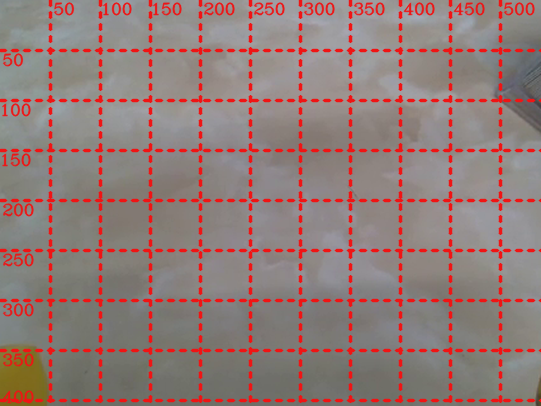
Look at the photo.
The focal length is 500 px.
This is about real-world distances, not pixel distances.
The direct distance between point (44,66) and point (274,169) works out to 131 millimeters.
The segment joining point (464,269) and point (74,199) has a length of 145 millimeters.
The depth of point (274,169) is 196 millimeters.
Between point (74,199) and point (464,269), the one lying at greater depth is point (74,199).
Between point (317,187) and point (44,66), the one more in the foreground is point (317,187).
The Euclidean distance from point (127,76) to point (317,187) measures 110 millimeters.
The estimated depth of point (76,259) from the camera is 178 millimeters.
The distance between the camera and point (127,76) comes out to 234 millimeters.
